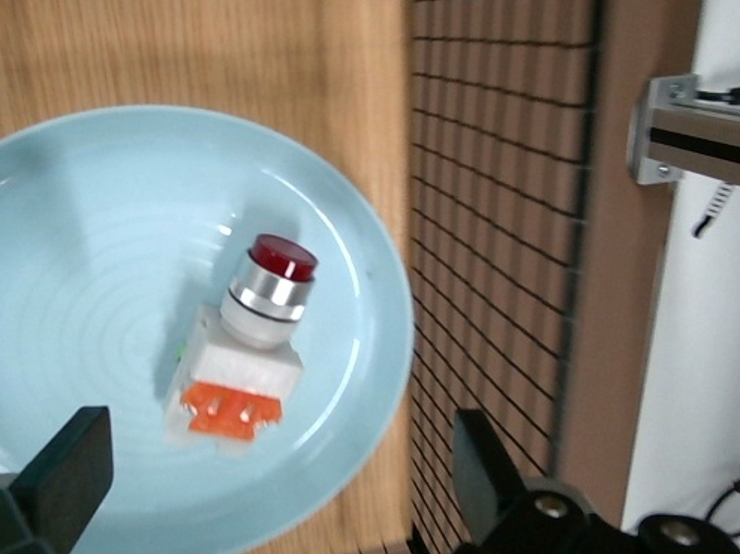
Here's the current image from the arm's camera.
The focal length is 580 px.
Q1. how far to the white-and-orange red button from the fingertips
I need it in mm. Just the number.
A1. 42

Q2. Move the jaws to point at the round pale blue plate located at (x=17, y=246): how far each way (mm)?
A2. left: 90; up: 51

Q3. Quick one: depth of the round pale blue plate (mm)? Just the number.
A3. 193

